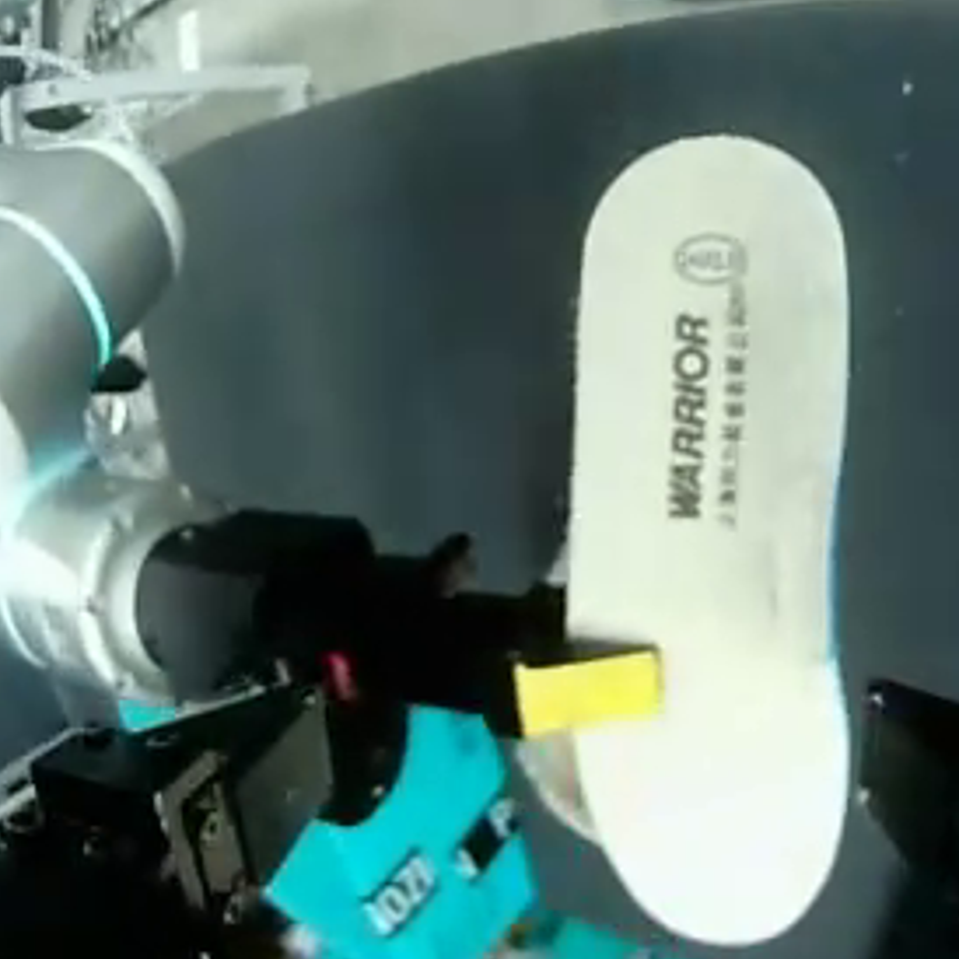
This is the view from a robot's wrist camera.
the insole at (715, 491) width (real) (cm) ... 7
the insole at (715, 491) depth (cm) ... 18
